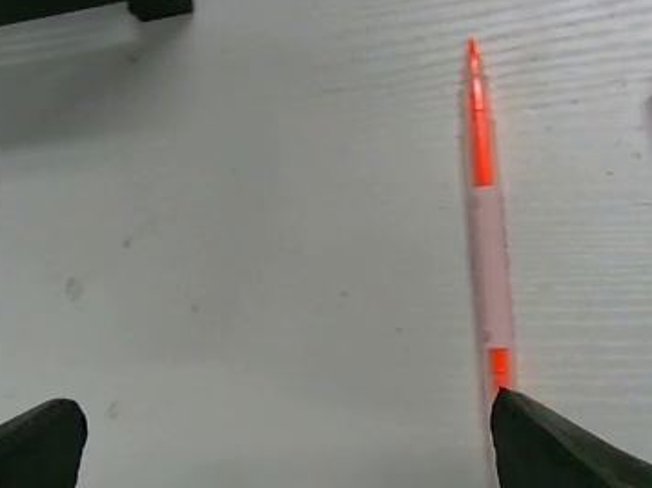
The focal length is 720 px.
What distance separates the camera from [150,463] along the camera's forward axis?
247 mm

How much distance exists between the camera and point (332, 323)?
0.766ft

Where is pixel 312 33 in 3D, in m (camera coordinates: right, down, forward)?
(-0.005, -0.067, 0.239)

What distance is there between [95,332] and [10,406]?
46 mm

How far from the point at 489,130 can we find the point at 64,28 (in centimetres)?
15.2

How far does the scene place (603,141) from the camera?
8.55 inches

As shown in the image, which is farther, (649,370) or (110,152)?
(110,152)

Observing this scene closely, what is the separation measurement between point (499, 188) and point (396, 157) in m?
0.034

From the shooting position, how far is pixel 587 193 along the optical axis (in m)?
0.217

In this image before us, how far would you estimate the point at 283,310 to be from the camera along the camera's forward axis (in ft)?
0.780

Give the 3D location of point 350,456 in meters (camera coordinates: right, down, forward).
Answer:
(0.008, 0.069, 0.230)

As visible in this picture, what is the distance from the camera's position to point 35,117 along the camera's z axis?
26.2 centimetres

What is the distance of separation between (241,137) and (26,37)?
0.297 ft

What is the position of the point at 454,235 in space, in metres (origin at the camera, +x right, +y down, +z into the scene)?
(0.040, -0.002, 0.226)

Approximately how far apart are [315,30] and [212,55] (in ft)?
0.119

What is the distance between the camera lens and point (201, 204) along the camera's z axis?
0.806ft

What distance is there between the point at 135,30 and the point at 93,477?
0.521ft

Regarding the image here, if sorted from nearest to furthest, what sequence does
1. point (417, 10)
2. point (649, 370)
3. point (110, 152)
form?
point (649, 370), point (417, 10), point (110, 152)

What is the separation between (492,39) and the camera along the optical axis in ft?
0.742

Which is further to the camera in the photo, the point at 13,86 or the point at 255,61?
the point at 13,86

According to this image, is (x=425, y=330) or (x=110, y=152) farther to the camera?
(x=110, y=152)

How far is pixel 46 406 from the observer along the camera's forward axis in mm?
131

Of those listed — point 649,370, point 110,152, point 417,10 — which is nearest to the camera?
point 649,370
